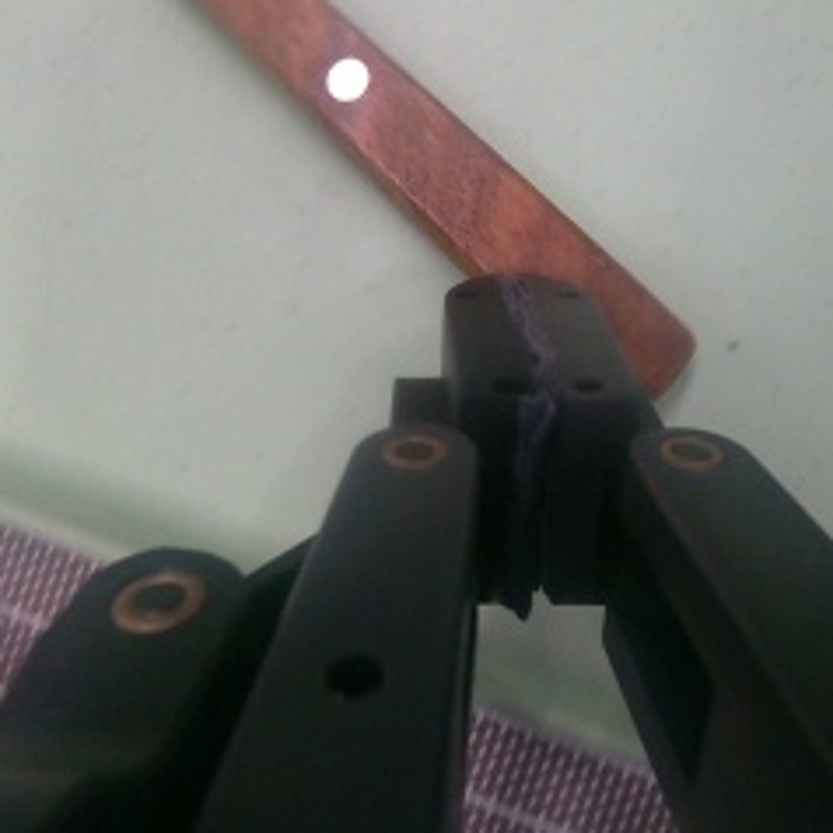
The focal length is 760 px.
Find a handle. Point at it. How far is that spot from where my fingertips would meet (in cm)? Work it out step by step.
Where the fingertips would meet: pixel (492, 380), depth ~ 10.8 cm
Handle: pixel (453, 166), depth ~ 10.9 cm
Ahead = object depth - fingertip depth = 10.9 - 10.8 = 0.1 cm
Right of the fingertips ~ -0.6 cm
Down from the fingertips ~ -3.1 cm
Total distance = sqrt(ahead**2 + right**2 + down**2) = sqrt(0.1**2 + (-0.6)**2 + (-3.1)**2) = 3.2 cm
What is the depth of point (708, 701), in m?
0.069
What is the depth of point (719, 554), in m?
0.065
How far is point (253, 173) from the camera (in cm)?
11.8
